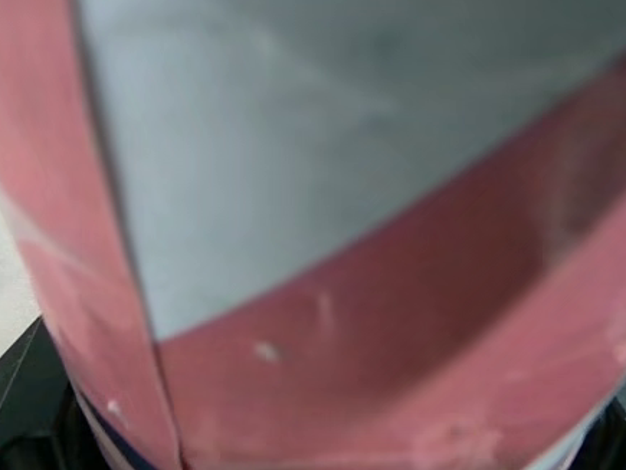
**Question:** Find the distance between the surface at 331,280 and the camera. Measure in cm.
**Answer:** Around 4.8 cm.

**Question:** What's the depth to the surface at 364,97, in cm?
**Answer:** Approximately 4.7 cm.

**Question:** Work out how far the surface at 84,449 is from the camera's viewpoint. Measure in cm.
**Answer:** Close to 6.6 cm.

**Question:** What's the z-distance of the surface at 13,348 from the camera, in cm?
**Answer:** I'd say 6.2 cm.

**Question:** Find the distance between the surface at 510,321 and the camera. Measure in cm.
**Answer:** The surface at 510,321 sits about 5.2 cm away.

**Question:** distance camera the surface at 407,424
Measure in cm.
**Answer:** Maybe 5.5 cm.

